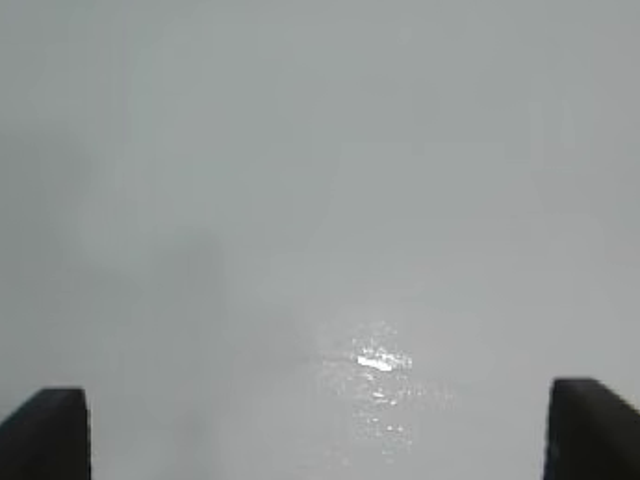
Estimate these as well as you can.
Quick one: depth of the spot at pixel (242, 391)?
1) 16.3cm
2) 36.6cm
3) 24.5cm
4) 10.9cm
2
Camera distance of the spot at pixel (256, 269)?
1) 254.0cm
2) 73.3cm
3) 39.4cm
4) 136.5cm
3
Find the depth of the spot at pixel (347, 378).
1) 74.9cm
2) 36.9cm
2
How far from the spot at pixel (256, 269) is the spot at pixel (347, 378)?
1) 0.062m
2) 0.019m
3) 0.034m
1
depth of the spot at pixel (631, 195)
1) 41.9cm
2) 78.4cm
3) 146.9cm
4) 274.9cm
1
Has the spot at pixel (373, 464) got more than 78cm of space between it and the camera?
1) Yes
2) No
2
